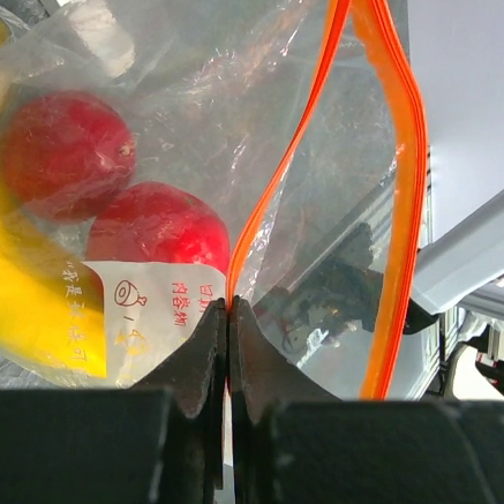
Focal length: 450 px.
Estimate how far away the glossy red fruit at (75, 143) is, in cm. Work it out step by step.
Real size ≈ 7.0 cm
Opposite edges: (20, 199), (111, 108)
Size in the image = √((111 - 20)² + (199 - 108)²) = 129 px
Depth = focal length × real size / size in the image = 450 × 7.0 / 129 = 24.4 cm
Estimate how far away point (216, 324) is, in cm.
12.2
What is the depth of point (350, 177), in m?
0.581
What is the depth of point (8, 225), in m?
0.220
